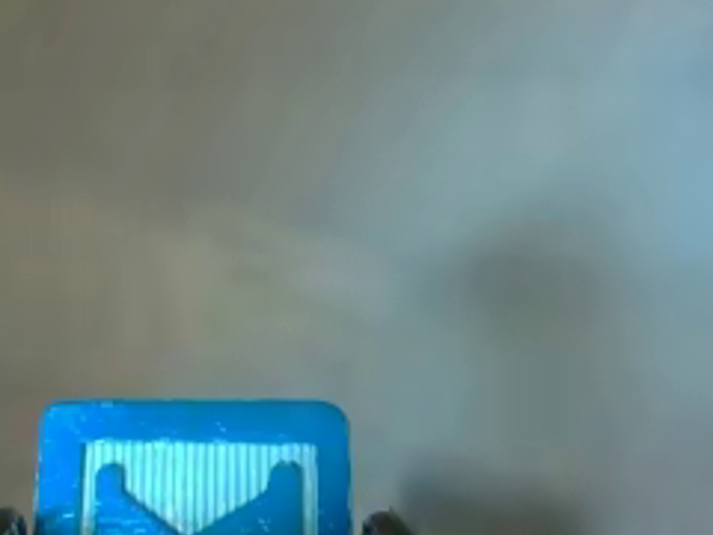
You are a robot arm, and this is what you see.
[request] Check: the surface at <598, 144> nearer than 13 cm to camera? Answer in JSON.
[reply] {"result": false}
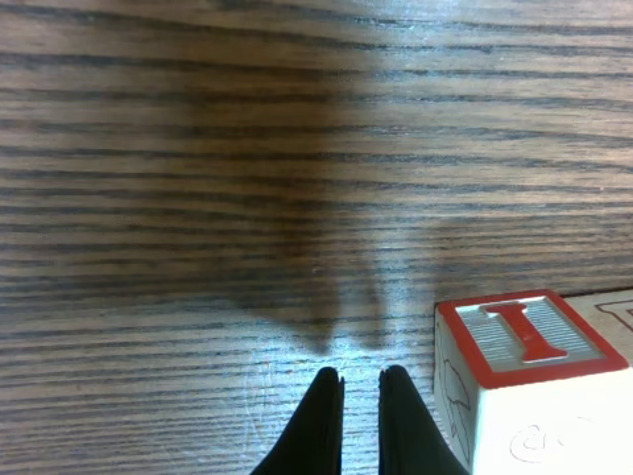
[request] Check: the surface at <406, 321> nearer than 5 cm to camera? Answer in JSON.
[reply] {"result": false}
